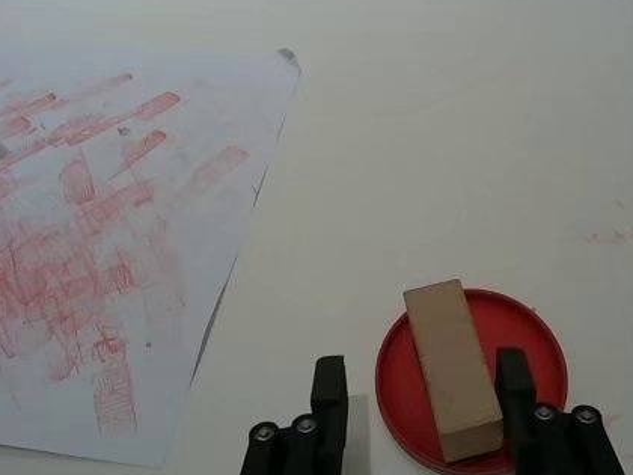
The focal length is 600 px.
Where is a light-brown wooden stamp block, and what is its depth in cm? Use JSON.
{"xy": [452, 365], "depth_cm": 16.5}
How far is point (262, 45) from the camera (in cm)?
30.7
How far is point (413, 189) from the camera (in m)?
0.259
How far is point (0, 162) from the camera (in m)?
0.277
